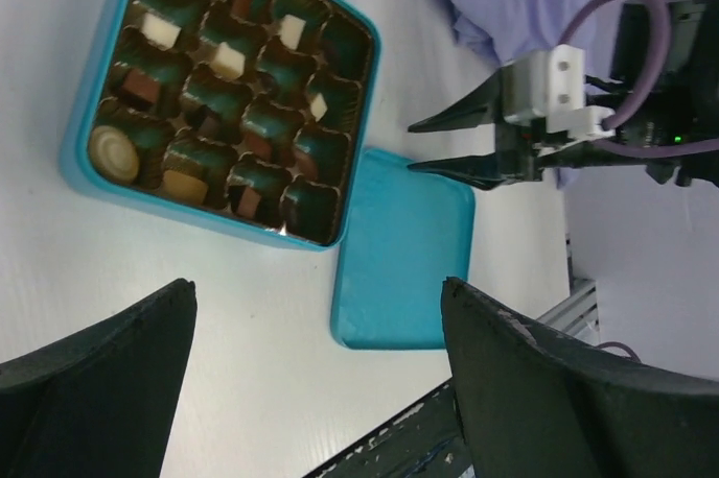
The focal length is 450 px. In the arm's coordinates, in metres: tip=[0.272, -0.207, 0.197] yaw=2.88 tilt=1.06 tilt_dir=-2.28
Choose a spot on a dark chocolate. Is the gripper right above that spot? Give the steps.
Dark chocolate: at (141, 87)
Spot straight below the gripper: (144, 264)
Error right in the image ≈ -0.014 m
Error up in the image ≈ 0.104 m
Image right, in the arm's axes = (cos(yaw), sin(yaw)) = (cos(2.88), sin(2.88)) = (-0.966, 0.259)
Image up, in the arm's axes = (-sin(yaw), cos(yaw)) = (-0.259, -0.966)
Move = error right · image right + error up · image up = -0.014 · (-0.966, 0.259) + 0.104 · (-0.259, -0.966) = (-0.013, -0.104) m
Target = tip + move = (0.272, -0.207) + (-0.013, -0.104) = (0.259, -0.311) m
Distance to move = √((-0.013)² + (-0.104)²) = 0.105 m
Lined up (within 0.02 m)? 0.105 ≥ 0.02, so no
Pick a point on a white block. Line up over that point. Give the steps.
White block: at (163, 33)
Spot straight below the gripper: (144, 264)
Error right in the image ≈ -0.004 m
Error up in the image ≈ 0.138 m
Image right, in the arm's axes = (cos(yaw), sin(yaw)) = (cos(2.88), sin(2.88)) = (-0.966, 0.259)
Image up, in the arm's axes = (-sin(yaw), cos(yaw)) = (-0.259, -0.966)
Move = error right · image right + error up · image up = -0.004 · (-0.966, 0.259) + 0.138 · (-0.259, -0.966) = (-0.032, -0.134) m
Target = tip + move = (0.272, -0.207) + (-0.032, -0.134) = (0.240, -0.341) m
Distance to move = √((-0.032)² + (-0.134)²) = 0.138 m
Lined up before moving (within 0.02 m)? 0.138 ≥ 0.02, so no
